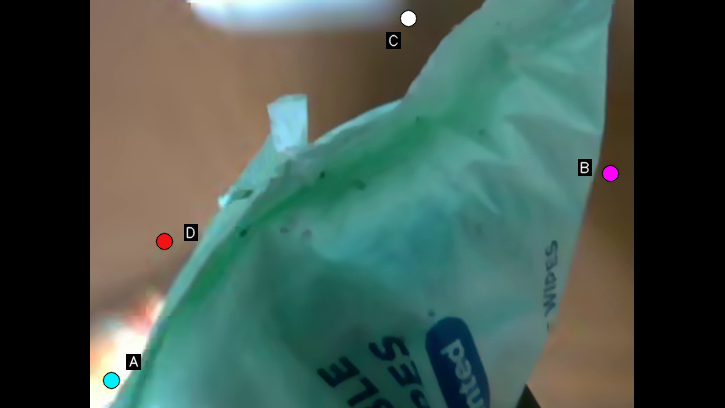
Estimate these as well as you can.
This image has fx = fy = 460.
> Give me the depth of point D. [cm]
20.6
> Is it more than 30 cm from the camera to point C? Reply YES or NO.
NO
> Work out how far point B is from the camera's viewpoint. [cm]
21.2
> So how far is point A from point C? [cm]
20.7
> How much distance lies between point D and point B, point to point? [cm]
21.0
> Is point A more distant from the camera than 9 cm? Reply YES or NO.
YES
